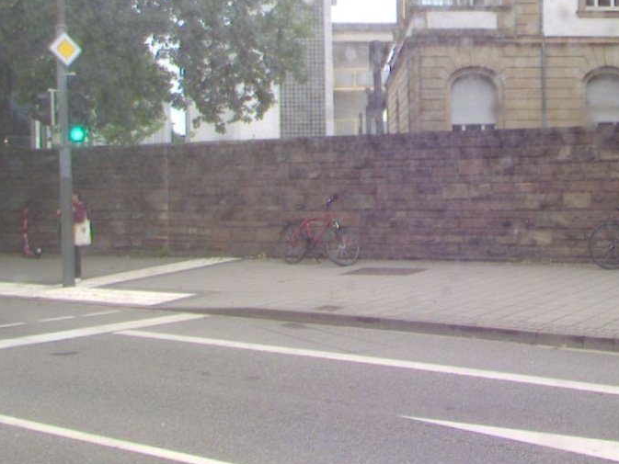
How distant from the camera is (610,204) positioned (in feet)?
47.5

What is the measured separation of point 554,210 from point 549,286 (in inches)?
112

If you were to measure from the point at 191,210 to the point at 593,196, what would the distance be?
8334 mm

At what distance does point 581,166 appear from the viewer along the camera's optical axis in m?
14.7

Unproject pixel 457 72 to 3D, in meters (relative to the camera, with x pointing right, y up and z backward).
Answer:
(5.03, 5.21, -29.94)

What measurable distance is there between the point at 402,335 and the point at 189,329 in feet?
8.14

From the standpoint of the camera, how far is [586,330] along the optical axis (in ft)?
30.2

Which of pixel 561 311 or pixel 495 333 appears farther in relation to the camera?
pixel 561 311

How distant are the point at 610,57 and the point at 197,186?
17168 millimetres

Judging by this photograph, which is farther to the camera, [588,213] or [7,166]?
[7,166]

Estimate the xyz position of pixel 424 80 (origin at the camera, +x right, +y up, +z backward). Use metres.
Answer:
(3.88, 4.90, -29.89)

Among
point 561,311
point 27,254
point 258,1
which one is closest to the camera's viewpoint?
point 561,311

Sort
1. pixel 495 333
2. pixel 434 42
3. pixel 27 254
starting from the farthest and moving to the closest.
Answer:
1. pixel 434 42
2. pixel 27 254
3. pixel 495 333

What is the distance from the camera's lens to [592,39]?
96.7 feet

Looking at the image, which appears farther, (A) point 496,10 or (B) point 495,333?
(A) point 496,10

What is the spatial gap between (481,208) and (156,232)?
7258mm

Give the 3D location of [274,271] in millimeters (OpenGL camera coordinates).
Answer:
(-548, -645, -15803)

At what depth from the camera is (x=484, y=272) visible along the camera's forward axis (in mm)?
14230

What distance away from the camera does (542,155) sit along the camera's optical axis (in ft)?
49.3

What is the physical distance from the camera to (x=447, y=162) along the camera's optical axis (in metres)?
15.9

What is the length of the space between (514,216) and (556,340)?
655cm

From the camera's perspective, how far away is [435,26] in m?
29.9

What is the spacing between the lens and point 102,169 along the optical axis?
2016 cm
